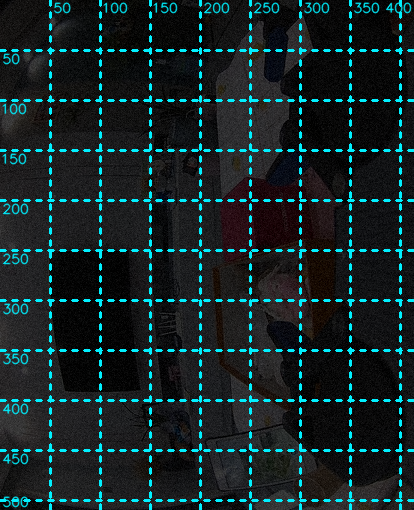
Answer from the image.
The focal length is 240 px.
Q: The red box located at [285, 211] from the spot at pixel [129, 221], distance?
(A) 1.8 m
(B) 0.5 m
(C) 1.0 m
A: A
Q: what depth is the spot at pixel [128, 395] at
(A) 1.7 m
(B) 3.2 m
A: A
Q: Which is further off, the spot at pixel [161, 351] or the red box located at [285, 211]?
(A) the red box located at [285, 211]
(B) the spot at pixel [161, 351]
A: B
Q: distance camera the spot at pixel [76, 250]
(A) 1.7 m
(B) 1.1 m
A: A
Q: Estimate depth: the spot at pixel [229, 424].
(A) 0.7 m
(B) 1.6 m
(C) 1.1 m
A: B
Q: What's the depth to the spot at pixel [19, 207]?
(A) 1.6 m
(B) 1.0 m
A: A
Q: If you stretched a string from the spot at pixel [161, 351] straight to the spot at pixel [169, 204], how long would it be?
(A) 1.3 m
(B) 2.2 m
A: A
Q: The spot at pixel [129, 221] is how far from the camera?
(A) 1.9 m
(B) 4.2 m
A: A
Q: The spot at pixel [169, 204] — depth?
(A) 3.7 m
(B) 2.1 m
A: B
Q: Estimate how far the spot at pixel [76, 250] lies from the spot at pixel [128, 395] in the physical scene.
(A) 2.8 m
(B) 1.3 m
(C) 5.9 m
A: B
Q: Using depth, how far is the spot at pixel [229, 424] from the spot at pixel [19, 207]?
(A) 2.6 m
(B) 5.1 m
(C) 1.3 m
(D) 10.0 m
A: A
